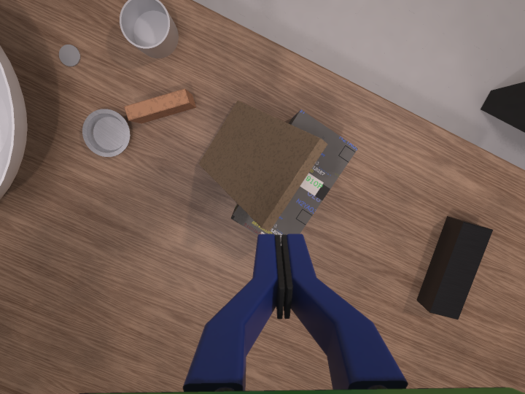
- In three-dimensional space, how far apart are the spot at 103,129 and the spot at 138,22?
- 12.0 centimetres
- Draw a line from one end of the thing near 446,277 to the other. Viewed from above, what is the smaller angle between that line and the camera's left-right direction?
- 75°
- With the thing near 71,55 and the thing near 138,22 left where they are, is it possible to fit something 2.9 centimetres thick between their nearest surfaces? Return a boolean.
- true
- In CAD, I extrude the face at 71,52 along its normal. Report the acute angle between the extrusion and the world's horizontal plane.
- 90°
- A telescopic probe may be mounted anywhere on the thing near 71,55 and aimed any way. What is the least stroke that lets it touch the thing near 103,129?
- 5.4 centimetres
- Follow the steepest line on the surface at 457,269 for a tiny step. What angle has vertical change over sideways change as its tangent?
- 0°
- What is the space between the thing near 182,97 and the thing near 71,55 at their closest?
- 7.9 centimetres
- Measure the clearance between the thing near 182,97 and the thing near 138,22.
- 4.4 centimetres
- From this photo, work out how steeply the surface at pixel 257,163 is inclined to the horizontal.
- 54°
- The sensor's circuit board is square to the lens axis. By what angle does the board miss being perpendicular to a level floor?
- 81°
